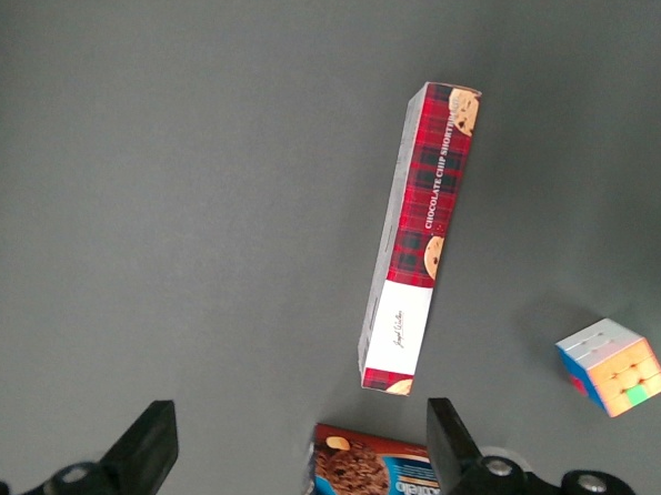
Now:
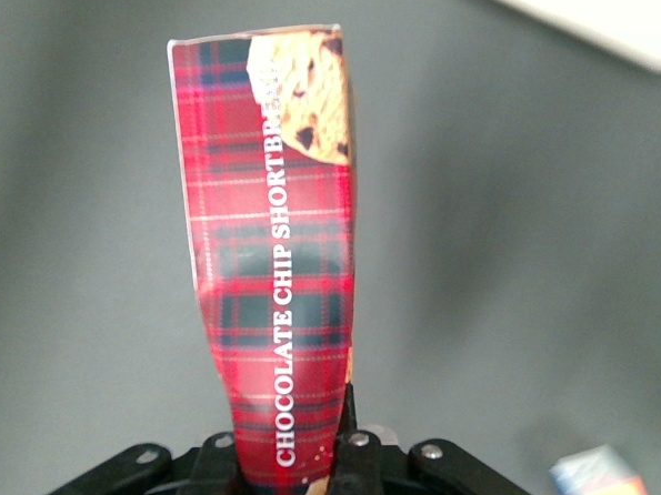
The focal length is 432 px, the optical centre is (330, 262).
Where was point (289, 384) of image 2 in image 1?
moved
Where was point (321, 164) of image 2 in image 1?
moved
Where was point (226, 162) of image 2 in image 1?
moved
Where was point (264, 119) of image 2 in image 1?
moved
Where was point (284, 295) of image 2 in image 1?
moved
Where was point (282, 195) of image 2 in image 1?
moved
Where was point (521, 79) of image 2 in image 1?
out of view
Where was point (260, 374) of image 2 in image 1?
moved
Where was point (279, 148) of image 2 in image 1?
moved
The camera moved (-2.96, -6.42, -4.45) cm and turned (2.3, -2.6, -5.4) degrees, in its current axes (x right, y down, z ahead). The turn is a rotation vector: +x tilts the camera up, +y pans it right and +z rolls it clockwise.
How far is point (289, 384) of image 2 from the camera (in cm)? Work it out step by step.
In image 1: it moved, so can't triangulate
Depth ≈ 10.3 cm
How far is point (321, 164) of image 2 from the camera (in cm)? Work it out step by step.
In image 1: it moved, so can't triangulate
Depth ≈ 9.6 cm
